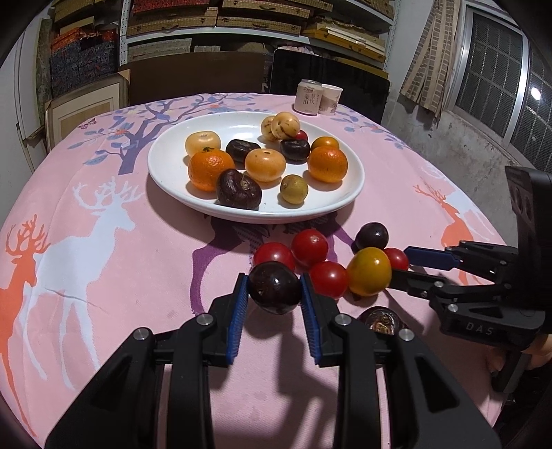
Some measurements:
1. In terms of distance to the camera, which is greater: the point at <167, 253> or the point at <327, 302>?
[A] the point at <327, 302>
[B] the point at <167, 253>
[B] the point at <167, 253>
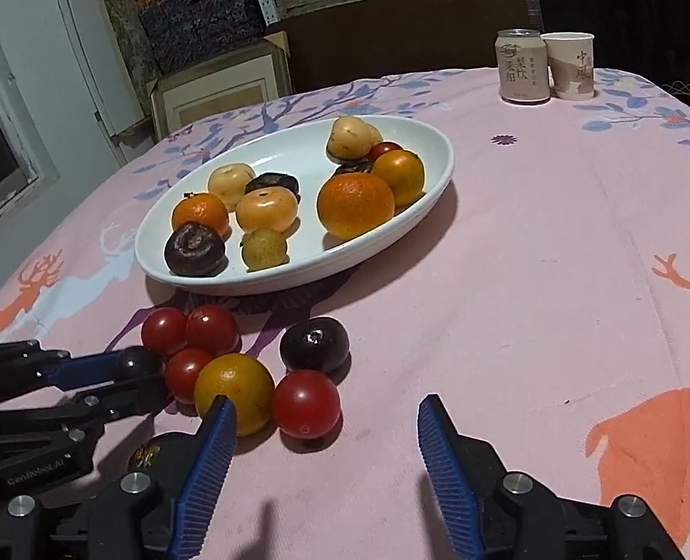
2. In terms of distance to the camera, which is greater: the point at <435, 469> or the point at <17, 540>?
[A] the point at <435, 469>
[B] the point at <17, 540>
[A] the point at <435, 469>
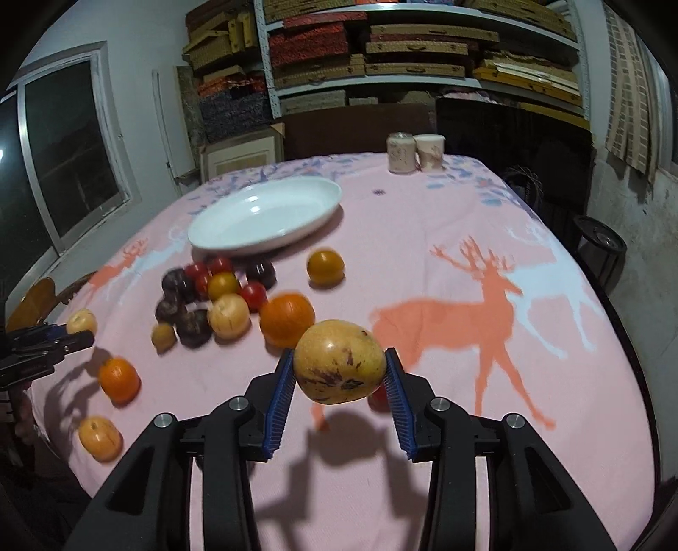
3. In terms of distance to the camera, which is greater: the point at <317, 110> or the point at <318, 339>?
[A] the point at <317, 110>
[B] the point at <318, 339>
[A] the point at <317, 110>
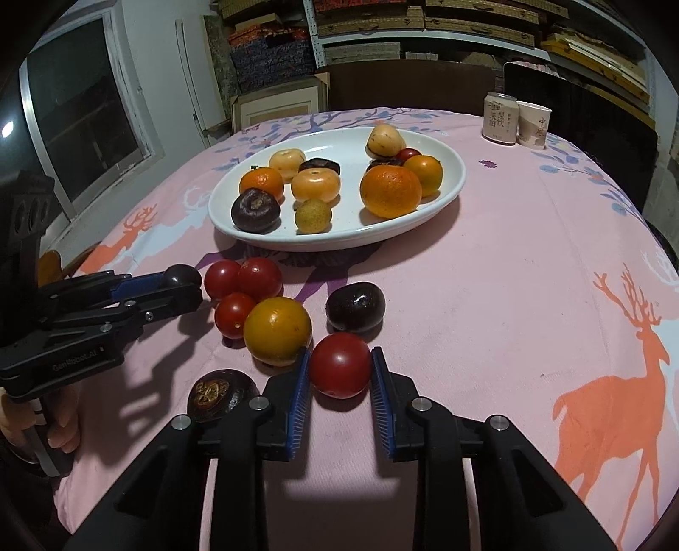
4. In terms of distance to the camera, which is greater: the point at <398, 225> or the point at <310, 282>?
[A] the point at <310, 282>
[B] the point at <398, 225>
[A] the point at <310, 282>
